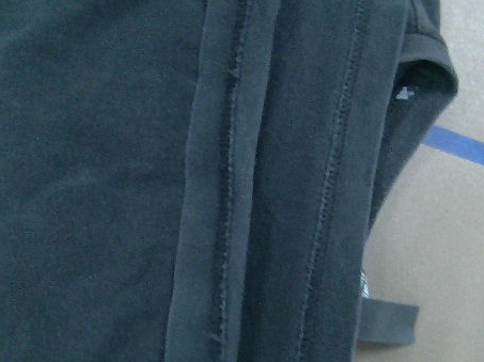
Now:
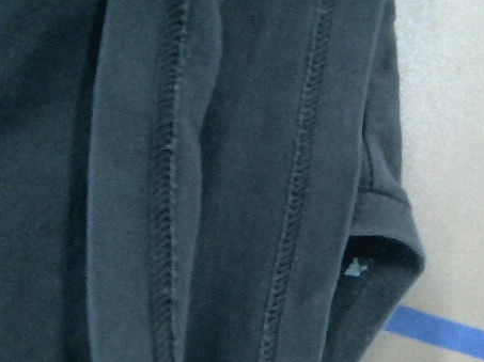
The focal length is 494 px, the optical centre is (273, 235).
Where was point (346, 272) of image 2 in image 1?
[397, 97]
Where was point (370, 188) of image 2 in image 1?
[415, 30]
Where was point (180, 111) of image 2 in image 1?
out of view
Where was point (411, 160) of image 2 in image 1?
[448, 21]
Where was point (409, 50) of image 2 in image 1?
out of view
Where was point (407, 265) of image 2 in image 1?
[445, 89]
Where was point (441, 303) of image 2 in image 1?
[473, 128]
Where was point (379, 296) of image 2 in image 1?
[423, 112]
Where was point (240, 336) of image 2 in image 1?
[318, 127]
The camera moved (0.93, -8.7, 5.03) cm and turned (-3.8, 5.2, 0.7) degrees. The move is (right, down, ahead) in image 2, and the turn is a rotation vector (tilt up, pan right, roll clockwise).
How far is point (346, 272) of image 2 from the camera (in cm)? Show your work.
Match in image 1: (397, 97)
Lens distortion: small
Corrected for the turn = (397, 97) rotated by (3.8, -5.2, -0.7) degrees = (350, 63)
Parallax in y = 63 - 272 = -209 px
Pixels from centre = 63 - 235 = -172 px
Depth = (focal length × move down - pixels from centre × move ahead) / parallax = (494 × (-8.7) - (-172) × 5.03) / (-209) = (-4297.8 - (-865.16)) / (-209) = -3432.64 / (-209) = 16.4 cm
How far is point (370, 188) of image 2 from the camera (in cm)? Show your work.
Match in image 1: (415, 30)
Lens distortion: small
Corrected for the turn = (415, 30) rotated by (3.8, -5.2, -0.7) degrees = (368, -6)
Parallax in y = -6 - 188 = -194 px
Pixels from centre = -6 - 235 = -241 px
Depth = (focal length × move down - pixels from centre × move ahead) / parallax = (494 × (-8.7) - (-241) × 5.03) / (-194) = (-4297.8 - (-1212.23)) / (-194) = -3085.57 / (-194) = 15.9 cm
